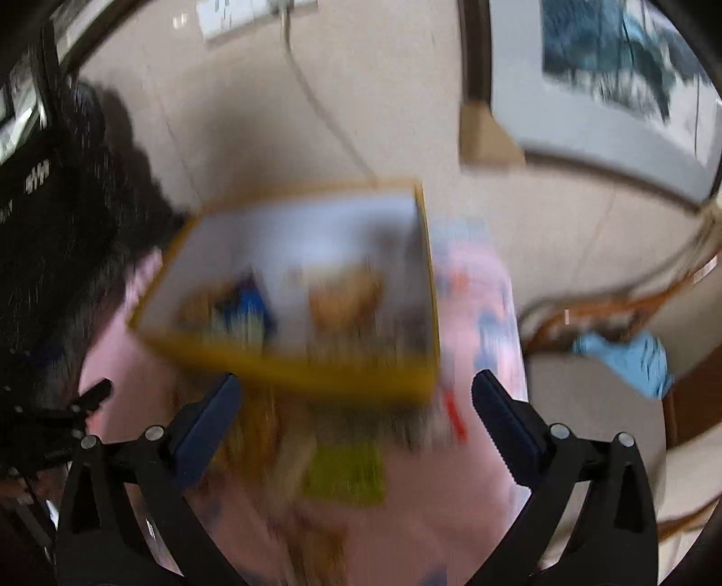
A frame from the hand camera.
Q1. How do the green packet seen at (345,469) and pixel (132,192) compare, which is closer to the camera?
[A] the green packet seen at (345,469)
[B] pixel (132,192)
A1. A

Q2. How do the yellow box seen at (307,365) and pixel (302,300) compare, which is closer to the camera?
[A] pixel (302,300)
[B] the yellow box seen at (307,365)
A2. B

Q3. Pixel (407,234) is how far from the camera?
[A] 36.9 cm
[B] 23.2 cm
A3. A

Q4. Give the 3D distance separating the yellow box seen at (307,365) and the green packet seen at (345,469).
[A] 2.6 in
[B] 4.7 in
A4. B

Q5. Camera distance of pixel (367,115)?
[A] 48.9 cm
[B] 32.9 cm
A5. B

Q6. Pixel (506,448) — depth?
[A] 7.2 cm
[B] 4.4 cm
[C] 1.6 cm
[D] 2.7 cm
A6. A

